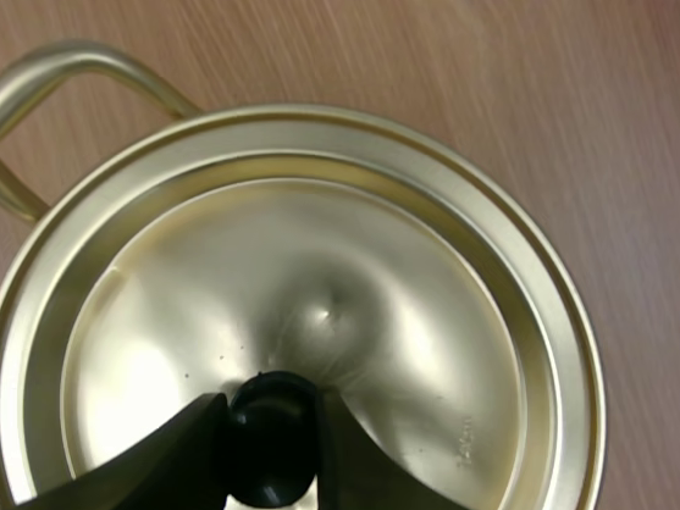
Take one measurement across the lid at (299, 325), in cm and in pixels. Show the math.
Real size ≈ 16.1 cm
Edges: (4, 286), (598, 365)
Apparent size = √((598 − 4)² + (365 − 286)²) = 599 px
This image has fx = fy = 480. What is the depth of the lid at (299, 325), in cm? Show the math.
Depth = focal length × real size ÷ apparent size = 480 × 16.1 ÷ 599 = 12.9 cm
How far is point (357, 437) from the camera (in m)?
0.094
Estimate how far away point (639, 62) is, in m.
0.183
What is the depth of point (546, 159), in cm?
18.8
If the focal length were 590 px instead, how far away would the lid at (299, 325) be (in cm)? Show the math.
Depth = focal length × real size ÷ apparent size = 590 × 16.1 ÷ 599 = 15.9 cm
